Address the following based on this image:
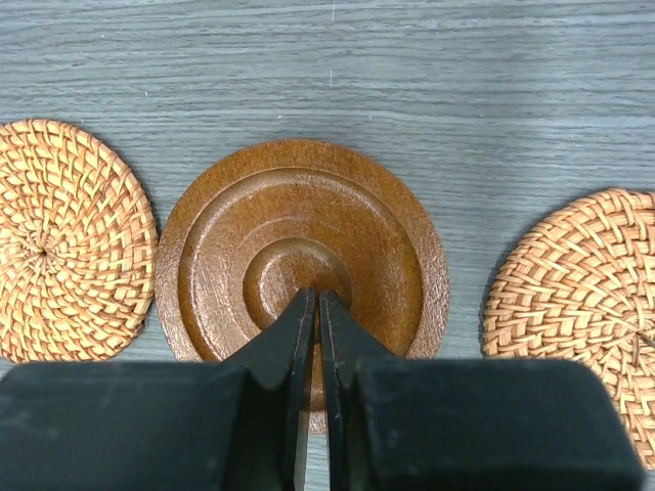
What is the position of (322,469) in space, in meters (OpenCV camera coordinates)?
(0.000, 0.090, 0.164)

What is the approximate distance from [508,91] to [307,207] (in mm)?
80

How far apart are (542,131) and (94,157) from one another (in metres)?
0.168

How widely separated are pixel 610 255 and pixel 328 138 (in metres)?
0.105

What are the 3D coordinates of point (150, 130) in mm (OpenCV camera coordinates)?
(-68, -48, 159)

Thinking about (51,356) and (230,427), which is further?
(51,356)

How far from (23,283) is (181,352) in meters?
0.079

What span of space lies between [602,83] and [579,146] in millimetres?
22

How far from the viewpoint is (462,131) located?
0.142m

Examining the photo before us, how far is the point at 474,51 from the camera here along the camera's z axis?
0.138m

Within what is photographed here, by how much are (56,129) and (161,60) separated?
0.051 meters

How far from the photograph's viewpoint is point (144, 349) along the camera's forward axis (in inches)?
6.70

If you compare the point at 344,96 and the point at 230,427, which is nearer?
the point at 230,427

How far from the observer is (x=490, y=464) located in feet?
0.094

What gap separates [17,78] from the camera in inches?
6.49

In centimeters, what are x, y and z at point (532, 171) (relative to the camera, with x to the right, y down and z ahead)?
(7.4, -2.8, 14.0)

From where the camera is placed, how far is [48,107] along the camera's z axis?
0.539 ft

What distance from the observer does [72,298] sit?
167 millimetres

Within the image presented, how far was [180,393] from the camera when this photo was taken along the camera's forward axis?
0.032 metres

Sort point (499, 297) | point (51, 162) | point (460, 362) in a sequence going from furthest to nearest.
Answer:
point (51, 162) > point (499, 297) > point (460, 362)

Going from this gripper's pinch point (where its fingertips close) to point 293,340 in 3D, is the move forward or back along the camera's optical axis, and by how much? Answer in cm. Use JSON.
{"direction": "back", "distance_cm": 5.4}

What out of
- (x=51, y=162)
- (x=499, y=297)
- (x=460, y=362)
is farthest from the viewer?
(x=51, y=162)

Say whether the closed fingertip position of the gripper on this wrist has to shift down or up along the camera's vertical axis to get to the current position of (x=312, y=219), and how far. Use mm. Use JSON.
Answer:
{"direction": "up", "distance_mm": 29}

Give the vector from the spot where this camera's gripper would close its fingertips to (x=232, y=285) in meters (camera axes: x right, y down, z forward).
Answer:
(-0.031, -0.005, 0.000)

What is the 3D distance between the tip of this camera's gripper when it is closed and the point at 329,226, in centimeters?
2.7

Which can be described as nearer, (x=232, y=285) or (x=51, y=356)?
(x=232, y=285)

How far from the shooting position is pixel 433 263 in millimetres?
137
